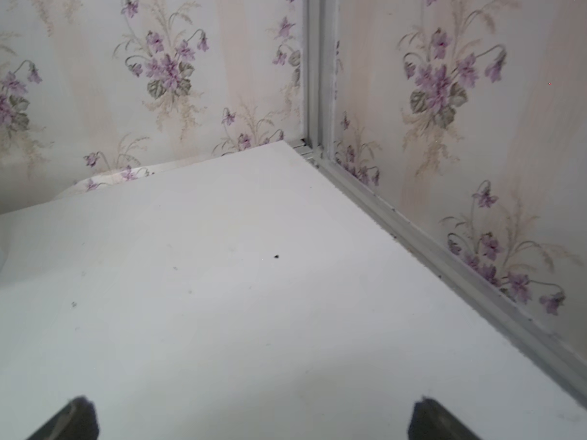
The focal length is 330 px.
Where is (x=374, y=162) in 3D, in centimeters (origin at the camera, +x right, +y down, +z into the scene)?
(10.7, -7.4, 47.7)

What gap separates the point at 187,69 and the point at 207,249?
277 millimetres

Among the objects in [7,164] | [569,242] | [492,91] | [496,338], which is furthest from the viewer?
[7,164]

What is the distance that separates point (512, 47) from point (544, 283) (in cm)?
17.8

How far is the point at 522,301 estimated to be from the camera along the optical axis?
321mm

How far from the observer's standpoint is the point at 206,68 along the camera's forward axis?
47.0cm

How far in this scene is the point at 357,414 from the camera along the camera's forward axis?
201 millimetres

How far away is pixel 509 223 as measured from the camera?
1.038 ft

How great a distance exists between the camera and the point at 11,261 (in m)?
0.31

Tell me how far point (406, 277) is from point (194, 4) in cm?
41.0

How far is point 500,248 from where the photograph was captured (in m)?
0.33

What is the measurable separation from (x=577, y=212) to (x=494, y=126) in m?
0.09

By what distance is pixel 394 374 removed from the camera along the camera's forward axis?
220mm

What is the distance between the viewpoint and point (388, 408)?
8.04 inches

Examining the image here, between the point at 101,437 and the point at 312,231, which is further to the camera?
the point at 312,231

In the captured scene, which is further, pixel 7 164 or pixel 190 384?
pixel 7 164

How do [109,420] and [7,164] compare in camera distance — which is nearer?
[109,420]

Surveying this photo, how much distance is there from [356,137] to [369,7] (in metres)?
0.15

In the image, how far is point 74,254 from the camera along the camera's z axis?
31.7cm

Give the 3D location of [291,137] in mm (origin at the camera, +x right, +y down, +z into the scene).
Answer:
(-7, -135, 587)

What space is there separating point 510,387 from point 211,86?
0.47m

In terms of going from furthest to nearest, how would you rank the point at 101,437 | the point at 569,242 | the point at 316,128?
1. the point at 316,128
2. the point at 569,242
3. the point at 101,437

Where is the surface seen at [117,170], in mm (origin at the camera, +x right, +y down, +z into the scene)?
(-274, -73, 472)
